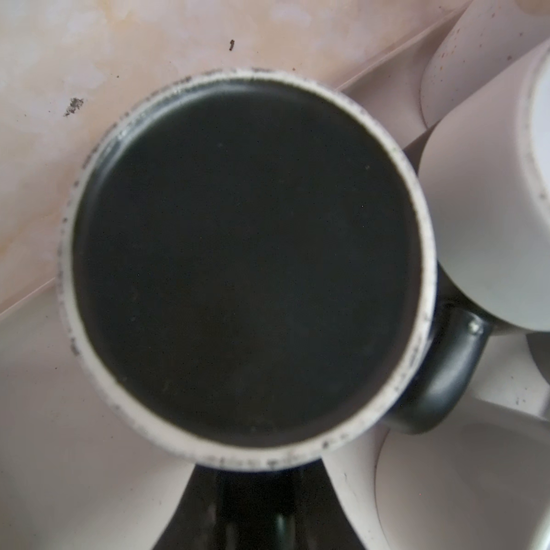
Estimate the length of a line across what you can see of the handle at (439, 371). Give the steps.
True span ≈ 4.4 cm
Opposite edges: (410, 433), (469, 309)
Span in pixels = sqrt((469 - 410)^2 + (433 - 309)^2) = 137 px
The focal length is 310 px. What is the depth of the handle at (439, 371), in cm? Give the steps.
Depth = focal length * true span / span in pixels = 310 * 4.4 / 137 = 10.0 cm
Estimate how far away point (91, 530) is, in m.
0.136
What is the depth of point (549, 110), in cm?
6.9
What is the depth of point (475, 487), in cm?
9.9
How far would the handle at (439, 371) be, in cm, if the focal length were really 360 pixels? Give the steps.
Depth = focal length * true span / span in pixels = 360 * 4.4 / 137 = 11.6 cm
